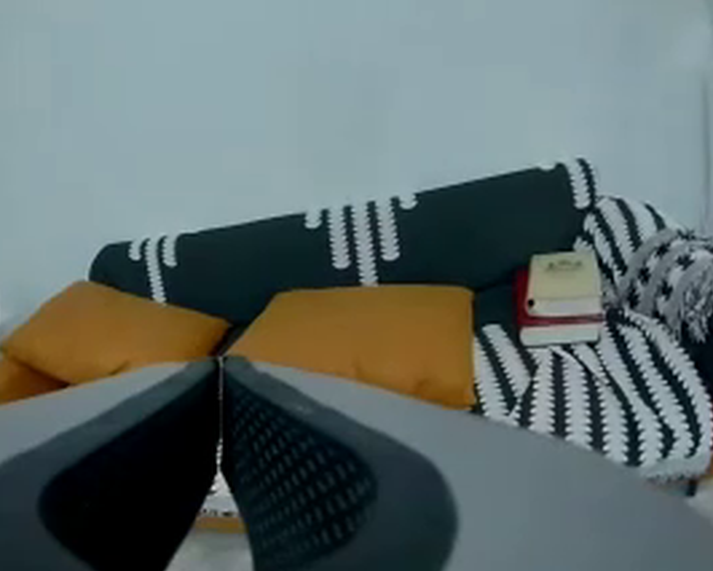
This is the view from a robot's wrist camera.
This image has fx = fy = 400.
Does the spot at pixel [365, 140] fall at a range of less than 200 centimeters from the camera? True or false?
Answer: True
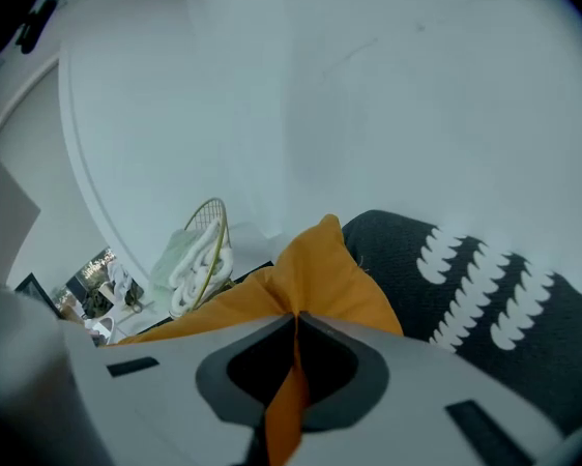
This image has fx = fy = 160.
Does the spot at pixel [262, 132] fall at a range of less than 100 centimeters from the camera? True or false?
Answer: True
